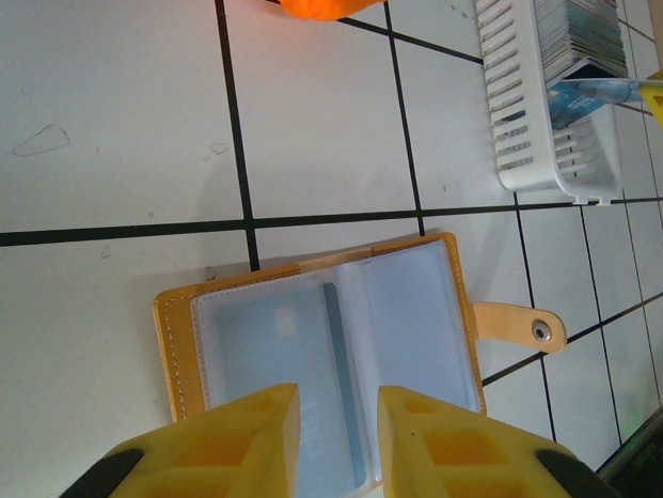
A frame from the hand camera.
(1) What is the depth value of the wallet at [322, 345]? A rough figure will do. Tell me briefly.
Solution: It's 17 cm away.
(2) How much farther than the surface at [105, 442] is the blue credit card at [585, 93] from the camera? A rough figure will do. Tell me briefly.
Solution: I'd say 12 cm.
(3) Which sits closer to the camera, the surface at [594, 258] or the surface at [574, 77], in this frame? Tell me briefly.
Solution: The surface at [574, 77] is nearer.
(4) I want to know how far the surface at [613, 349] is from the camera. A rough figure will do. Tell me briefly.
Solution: The surface at [613, 349] sits about 35 cm away.
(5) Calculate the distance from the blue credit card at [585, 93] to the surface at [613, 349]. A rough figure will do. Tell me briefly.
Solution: roughly 22 cm
